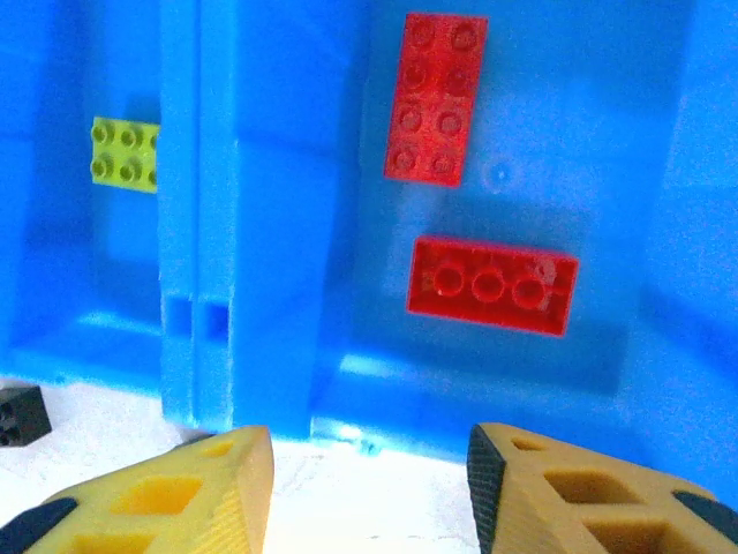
Right or left: which way to slide the gripper toward the red bricks at (490, 285)?
right
Find the distance between the red bricks at (490, 285) and the camera. Measure in inches. A rough figure will do.
~7in
